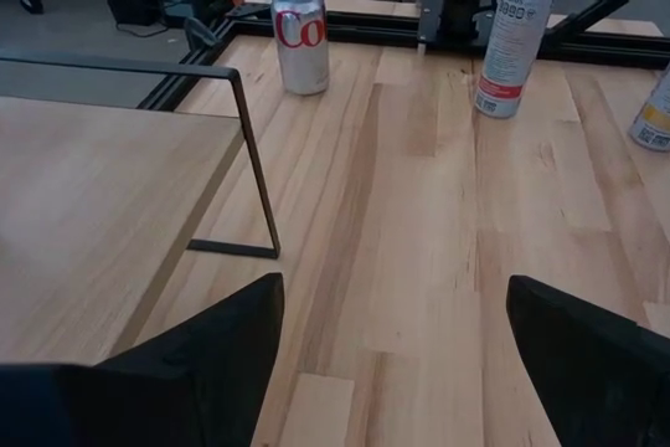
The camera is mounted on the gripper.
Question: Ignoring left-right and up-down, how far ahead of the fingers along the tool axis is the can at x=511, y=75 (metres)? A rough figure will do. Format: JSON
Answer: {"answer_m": 0.41}

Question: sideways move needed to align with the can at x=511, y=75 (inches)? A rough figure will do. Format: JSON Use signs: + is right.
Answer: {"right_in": 6}

